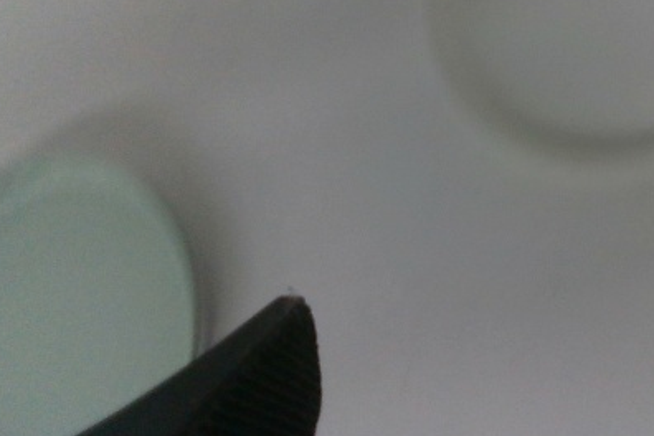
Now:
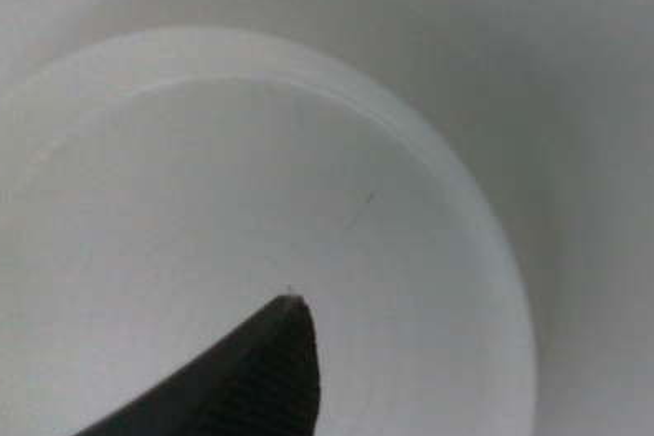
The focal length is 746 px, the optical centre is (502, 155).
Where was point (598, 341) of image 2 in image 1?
out of view
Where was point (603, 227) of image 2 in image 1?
out of view
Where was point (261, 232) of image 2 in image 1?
out of view
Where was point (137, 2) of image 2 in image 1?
out of view
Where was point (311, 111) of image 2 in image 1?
out of view
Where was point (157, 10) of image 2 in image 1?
out of view
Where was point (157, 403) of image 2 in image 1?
on the gripper
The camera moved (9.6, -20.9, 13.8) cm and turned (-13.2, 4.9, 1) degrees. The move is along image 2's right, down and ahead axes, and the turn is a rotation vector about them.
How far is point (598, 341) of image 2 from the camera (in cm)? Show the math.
In image 1: out of view, so can't triangulate
Estimated depth ≈ 21.6 cm
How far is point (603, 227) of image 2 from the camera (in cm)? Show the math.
In image 1: out of view, so can't triangulate
Estimated depth ≈ 21.4 cm
